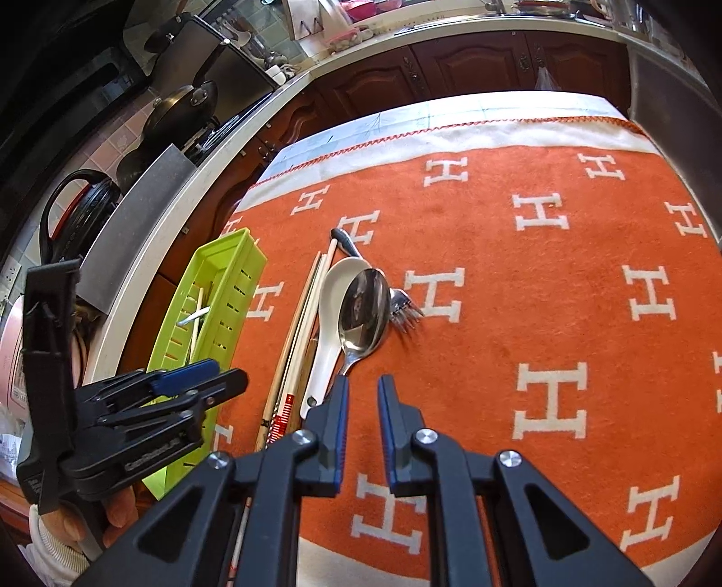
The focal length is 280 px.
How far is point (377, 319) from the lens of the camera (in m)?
0.188

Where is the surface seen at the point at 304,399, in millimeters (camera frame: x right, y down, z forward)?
(-41, 63, 187)

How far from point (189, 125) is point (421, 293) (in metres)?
0.798

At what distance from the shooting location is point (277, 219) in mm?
346

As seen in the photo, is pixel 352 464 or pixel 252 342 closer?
pixel 352 464

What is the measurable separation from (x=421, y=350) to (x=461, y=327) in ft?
0.101

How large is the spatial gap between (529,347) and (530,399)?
0.106 ft

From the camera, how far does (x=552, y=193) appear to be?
0.603ft

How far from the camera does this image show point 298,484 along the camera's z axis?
0.207 ft

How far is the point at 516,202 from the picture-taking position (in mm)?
196

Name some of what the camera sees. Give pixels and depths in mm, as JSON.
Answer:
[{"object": "large spoon", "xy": [363, 312], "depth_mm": 189}]

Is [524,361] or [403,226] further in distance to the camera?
[403,226]

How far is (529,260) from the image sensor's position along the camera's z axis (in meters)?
0.170

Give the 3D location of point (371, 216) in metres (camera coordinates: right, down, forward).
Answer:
(0.010, -0.094, 0.264)

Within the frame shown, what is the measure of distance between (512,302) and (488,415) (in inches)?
2.97

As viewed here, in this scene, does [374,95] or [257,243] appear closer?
[257,243]

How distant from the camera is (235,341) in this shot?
10.36 inches

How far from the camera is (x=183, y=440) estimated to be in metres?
0.103
